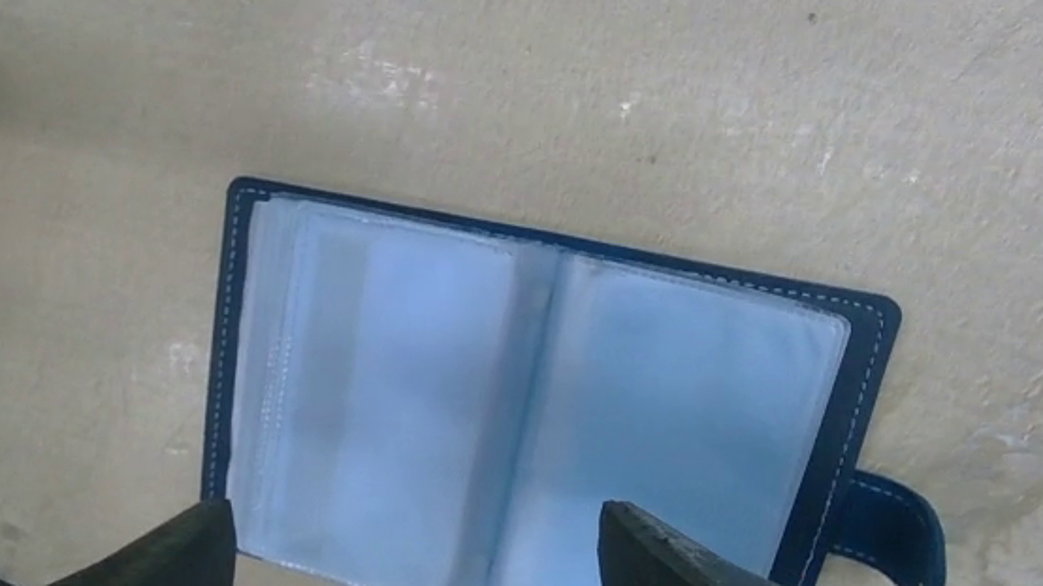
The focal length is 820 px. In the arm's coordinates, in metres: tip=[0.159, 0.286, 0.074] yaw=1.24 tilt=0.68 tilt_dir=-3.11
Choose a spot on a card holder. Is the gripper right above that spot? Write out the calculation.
Card holder: at (482, 375)
Spot straight below the gripper: (473, 458)
Error right in the image ≈ 0.002 m
Error up in the image ≈ 0.020 m
Image right, in the arm's axes = (cos(yaw), sin(yaw)) = (cos(1.24), sin(1.24)) = (0.325, 0.946)
Image up, in the arm's axes = (-sin(yaw), cos(yaw)) = (-0.946, 0.325)
Move = error right × image right + error up × image up = 0.002 × (0.325, 0.946) + 0.020 × (-0.946, 0.325) = (-0.018, 0.008) m
Target = tip + move = (0.159, 0.286) + (-0.018, 0.008) = (0.141, 0.294) m
Length of the move = √((-0.018)² + 0.008²) = 0.01970 m
Lined up (within 0.02 m)? 0.01970 < 0.02, so yes
